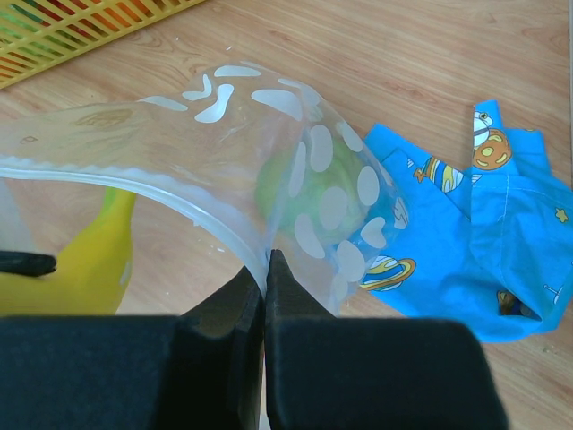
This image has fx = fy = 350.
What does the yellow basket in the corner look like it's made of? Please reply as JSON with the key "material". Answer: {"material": "plastic"}
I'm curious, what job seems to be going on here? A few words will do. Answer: Packing items into a clear bag
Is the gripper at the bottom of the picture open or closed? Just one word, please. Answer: Closed
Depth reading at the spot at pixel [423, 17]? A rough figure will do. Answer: Close to 34 centimeters.
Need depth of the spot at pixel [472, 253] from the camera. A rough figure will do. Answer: Close to 28 centimeters.
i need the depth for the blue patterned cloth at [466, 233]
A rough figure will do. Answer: About 31 centimeters from the camera.
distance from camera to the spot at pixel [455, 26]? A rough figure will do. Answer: I'd say 33 centimeters.
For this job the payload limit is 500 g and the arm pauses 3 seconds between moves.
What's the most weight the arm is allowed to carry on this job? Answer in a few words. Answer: 500 g
